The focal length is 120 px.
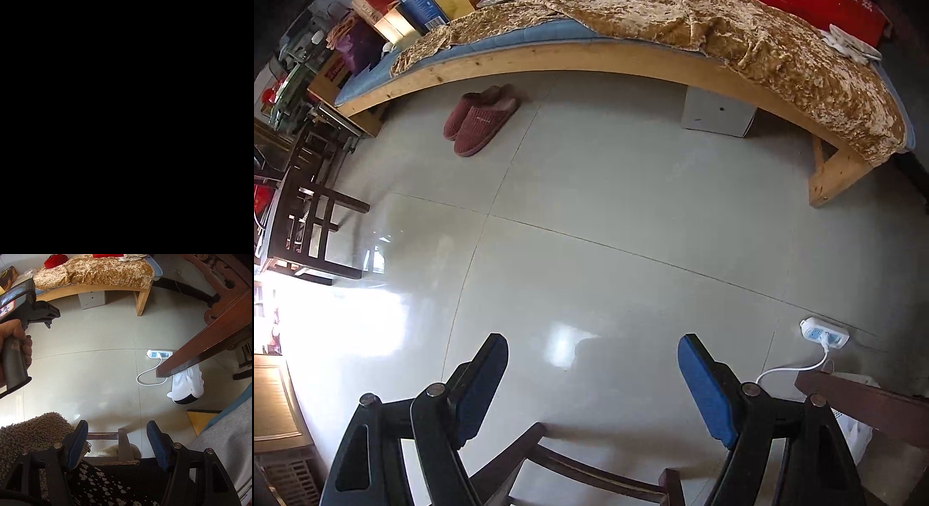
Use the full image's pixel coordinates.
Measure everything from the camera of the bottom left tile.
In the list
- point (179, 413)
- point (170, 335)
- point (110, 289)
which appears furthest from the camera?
point (170, 335)

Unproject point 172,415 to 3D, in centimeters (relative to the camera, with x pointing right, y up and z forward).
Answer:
(31.2, -22.8, 71.8)

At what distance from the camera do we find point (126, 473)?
0.518 ft

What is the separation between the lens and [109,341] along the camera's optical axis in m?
0.757

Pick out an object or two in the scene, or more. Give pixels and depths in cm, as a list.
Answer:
- white fan heater (188, 387): 53.8 cm
- white power strip (158, 354): 73.9 cm

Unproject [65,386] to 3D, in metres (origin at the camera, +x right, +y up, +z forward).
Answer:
(-0.374, -0.037, 0.668)

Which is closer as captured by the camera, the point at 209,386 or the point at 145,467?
the point at 145,467

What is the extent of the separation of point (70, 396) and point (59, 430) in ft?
1.673

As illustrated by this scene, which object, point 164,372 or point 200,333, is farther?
point 164,372

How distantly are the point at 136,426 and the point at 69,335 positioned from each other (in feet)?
2.489

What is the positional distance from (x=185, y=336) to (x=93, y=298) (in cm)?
77.5

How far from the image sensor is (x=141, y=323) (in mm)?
815

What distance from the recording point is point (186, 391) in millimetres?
547

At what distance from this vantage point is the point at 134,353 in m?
0.761

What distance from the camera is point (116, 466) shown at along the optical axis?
191 mm

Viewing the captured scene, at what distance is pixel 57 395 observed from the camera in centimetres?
65.2

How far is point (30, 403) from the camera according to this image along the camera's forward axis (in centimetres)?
61.3

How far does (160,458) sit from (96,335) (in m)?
0.807
